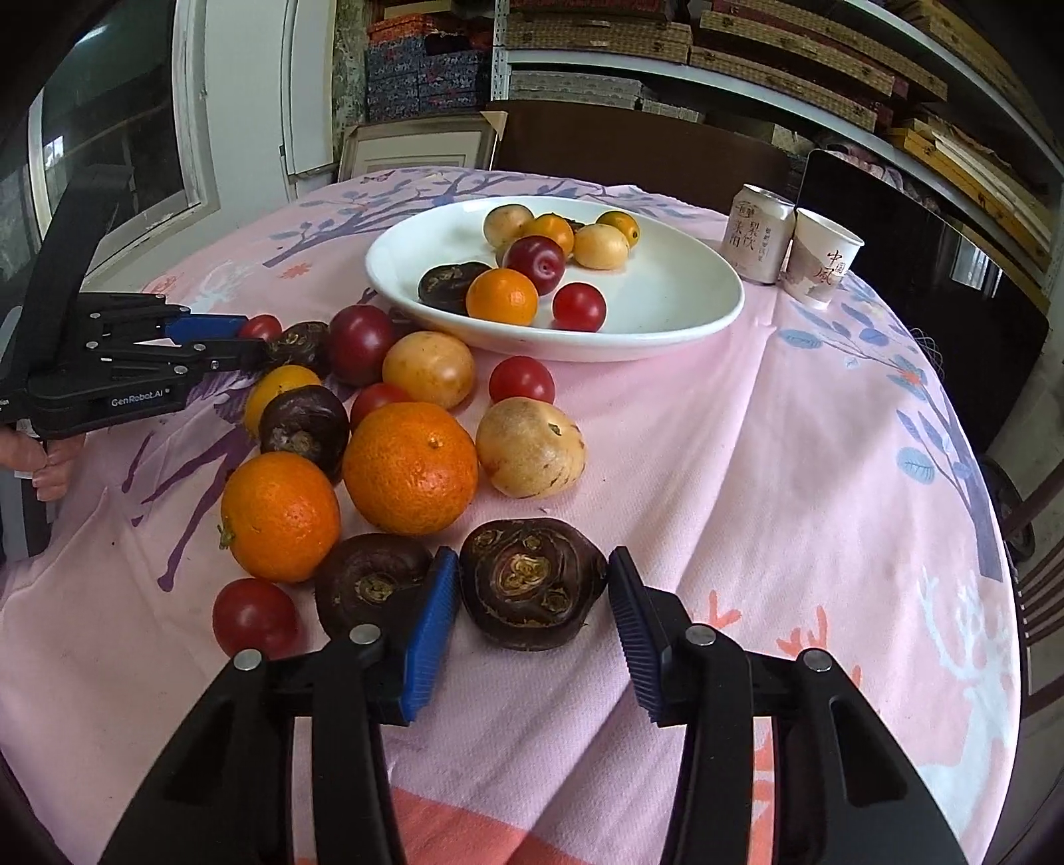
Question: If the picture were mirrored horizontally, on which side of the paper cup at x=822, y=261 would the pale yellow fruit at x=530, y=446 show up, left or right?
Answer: right

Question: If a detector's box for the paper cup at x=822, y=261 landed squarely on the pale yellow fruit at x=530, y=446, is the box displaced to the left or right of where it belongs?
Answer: left

